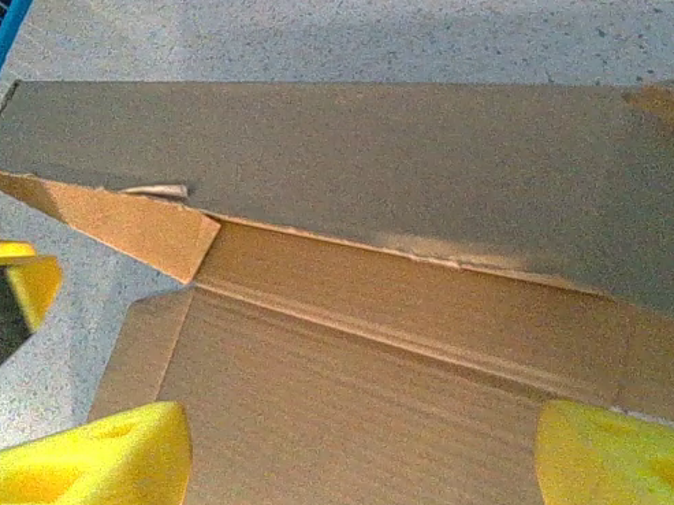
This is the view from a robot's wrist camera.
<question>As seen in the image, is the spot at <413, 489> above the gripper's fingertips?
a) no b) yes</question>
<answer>a</answer>
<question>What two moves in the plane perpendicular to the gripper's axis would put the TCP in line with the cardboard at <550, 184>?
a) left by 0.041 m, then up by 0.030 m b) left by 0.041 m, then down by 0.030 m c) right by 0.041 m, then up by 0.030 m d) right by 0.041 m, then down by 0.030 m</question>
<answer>c</answer>
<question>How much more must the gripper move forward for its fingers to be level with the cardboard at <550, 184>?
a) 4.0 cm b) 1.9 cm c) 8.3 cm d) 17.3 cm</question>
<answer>a</answer>
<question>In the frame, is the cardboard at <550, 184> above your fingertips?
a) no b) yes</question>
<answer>b</answer>
